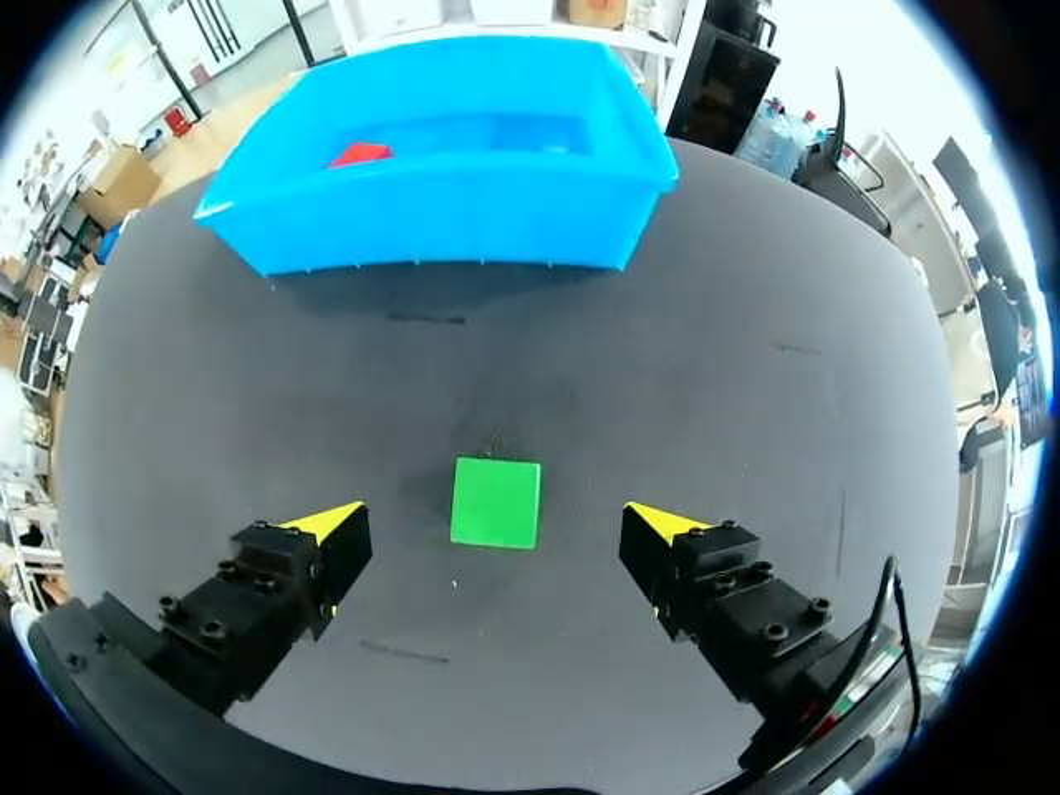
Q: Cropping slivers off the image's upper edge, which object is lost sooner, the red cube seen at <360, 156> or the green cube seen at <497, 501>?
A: the red cube
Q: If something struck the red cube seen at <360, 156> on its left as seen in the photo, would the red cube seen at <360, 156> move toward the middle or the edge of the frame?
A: the middle
